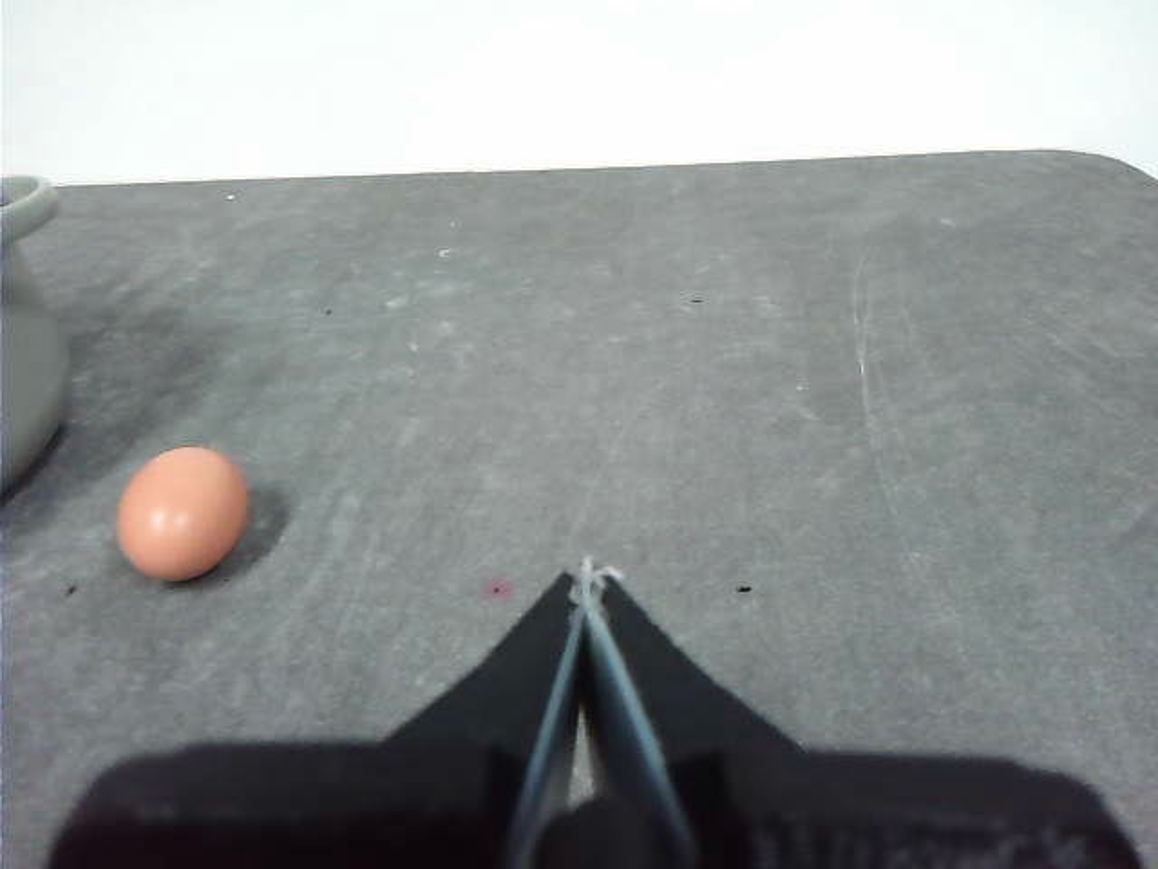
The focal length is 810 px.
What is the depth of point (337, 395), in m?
0.41
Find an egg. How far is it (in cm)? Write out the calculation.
Position in the image: (183, 507)
Opposite edges: (181, 448), (181, 580)
Span in pixels = 580 − 448 = 132 px
True span ≈ 5.1 cm
Depth = focal length × true span ÷ span in pixels = 810 × 5.1 ÷ 132 = 31.3 cm
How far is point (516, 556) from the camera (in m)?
0.31
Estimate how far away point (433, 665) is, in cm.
26.7
